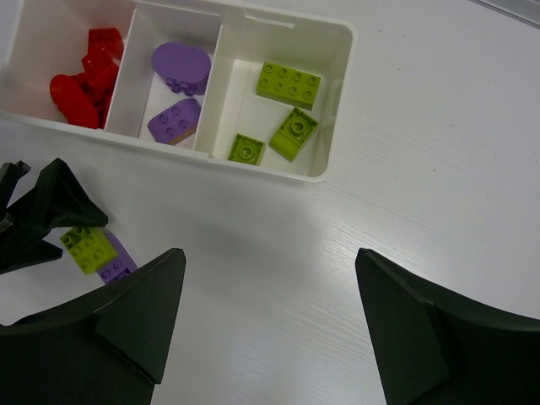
Would a robot be mistaken if it reported that the lime brick @ (289, 86) appears left of the purple brick @ (177, 122) in the camera image?

yes

For an arm entering from the right edge of the camera's view, which of the lime brick @ (289, 86) or the purple brick @ (177, 122) is first in line?

the lime brick

